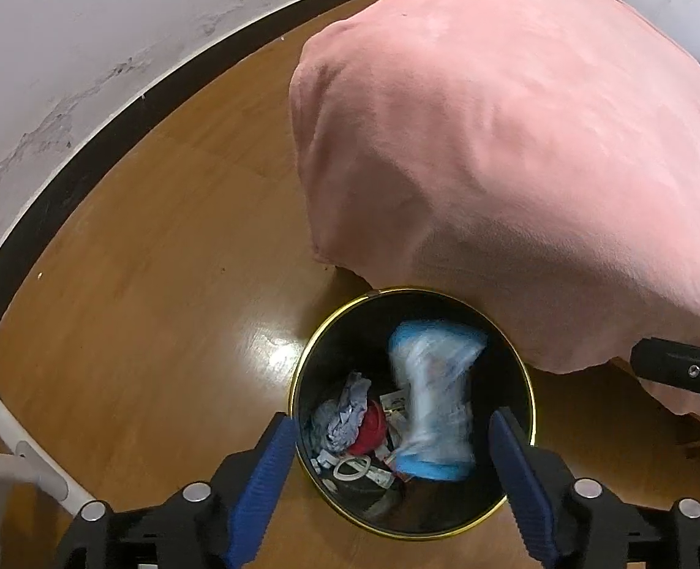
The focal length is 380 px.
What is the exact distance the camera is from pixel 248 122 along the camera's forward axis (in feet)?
2.742

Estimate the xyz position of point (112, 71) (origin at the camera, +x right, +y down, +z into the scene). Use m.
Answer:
(-0.510, -0.459, 0.584)

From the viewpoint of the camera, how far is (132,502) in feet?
1.486

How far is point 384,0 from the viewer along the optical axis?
36.3 cm

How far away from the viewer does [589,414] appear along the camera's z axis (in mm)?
631

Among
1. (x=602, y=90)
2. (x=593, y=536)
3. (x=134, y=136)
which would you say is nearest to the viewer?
(x=593, y=536)

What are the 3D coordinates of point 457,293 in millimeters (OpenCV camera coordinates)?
(116, 9, 400)

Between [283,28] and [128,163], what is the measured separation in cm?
69.9

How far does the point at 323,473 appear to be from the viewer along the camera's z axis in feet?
1.704

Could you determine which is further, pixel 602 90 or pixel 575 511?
pixel 602 90

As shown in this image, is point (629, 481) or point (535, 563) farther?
point (629, 481)

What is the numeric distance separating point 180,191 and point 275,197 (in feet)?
0.676

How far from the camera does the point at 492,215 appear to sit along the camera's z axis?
0.951ft

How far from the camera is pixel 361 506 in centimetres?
50.4

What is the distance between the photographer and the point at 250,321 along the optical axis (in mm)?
621

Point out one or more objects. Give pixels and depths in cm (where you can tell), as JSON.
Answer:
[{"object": "pink-covered bed", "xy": [509, 138], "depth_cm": 27.8}, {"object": "wooden floor", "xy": [143, 304], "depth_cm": 60.5}, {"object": "blurred blue-and-white plastic wrapper", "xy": [434, 402]}]

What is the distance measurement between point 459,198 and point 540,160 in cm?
7.8

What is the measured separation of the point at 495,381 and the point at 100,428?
2.018 ft
